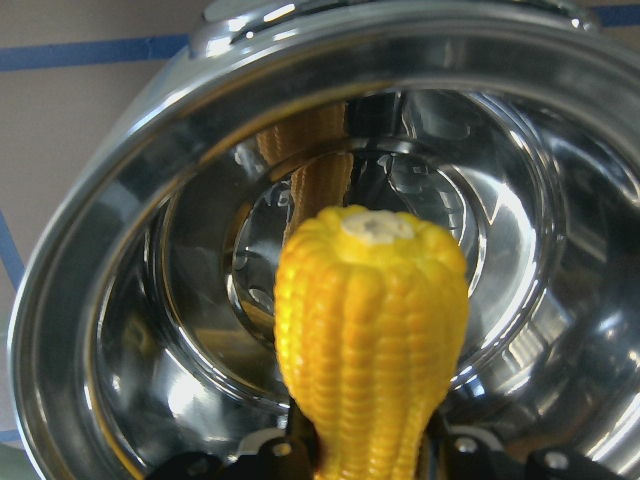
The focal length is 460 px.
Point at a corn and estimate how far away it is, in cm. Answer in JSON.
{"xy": [372, 305], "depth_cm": 10.3}
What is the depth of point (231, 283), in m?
0.229
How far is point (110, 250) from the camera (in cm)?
12.0
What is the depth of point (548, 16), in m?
0.101
